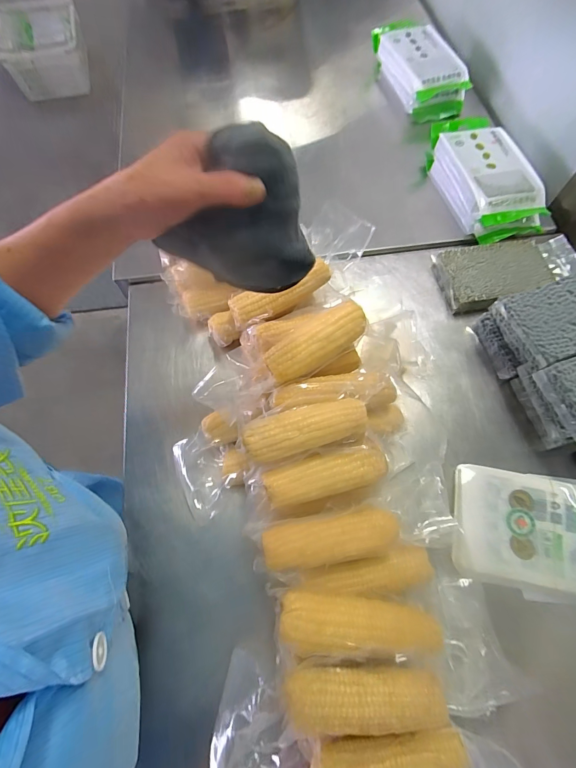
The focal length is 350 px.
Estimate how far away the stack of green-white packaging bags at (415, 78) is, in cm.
79.3
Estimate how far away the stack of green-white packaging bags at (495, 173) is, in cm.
66.0
